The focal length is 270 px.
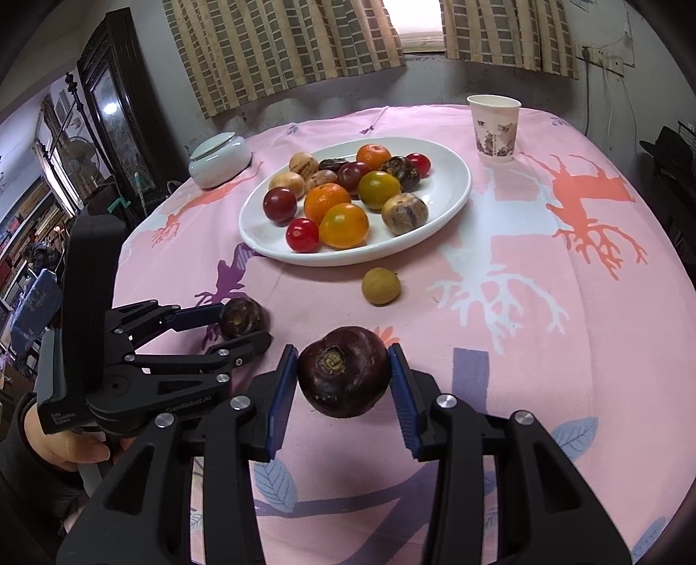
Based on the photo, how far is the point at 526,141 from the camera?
0.996ft

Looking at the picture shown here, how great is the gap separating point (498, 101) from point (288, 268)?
352mm

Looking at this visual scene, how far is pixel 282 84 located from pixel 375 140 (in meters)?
0.834

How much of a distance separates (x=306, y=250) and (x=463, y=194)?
14.5cm

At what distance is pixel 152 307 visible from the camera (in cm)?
18.6

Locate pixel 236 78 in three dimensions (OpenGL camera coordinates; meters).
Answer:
(-0.448, 0.851, -0.795)

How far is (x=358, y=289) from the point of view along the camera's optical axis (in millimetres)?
211

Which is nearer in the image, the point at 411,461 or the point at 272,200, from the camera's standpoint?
the point at 411,461

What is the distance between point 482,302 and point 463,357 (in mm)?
45

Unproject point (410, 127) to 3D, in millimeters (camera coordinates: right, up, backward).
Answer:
(116, 275, -402)

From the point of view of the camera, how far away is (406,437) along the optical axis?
3.11 inches

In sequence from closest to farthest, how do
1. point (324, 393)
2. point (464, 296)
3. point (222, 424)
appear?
1. point (222, 424)
2. point (324, 393)
3. point (464, 296)

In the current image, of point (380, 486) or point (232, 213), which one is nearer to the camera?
point (380, 486)

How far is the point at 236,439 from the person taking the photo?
0.060m

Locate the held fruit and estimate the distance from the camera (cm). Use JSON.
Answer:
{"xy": [344, 372], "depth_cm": 10.3}

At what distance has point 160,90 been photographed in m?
0.926

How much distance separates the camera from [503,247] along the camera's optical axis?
0.640 ft

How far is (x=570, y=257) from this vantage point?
0.531ft
